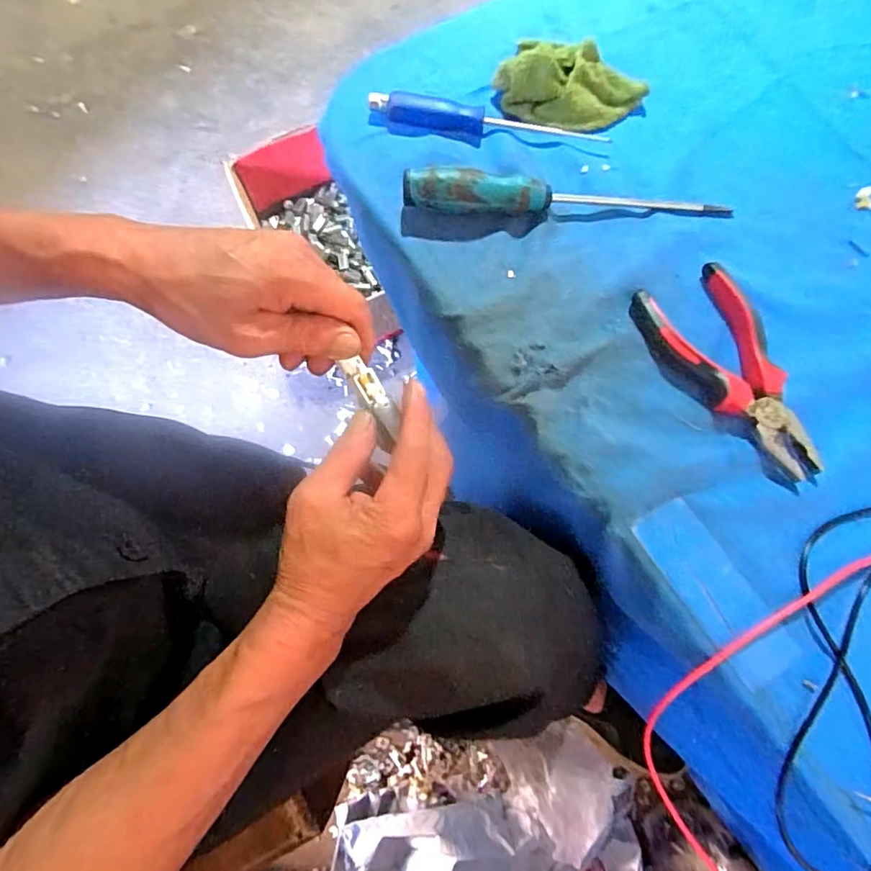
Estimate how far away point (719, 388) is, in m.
0.352
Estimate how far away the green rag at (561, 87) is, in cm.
42.6
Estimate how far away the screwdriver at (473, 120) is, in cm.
42.2
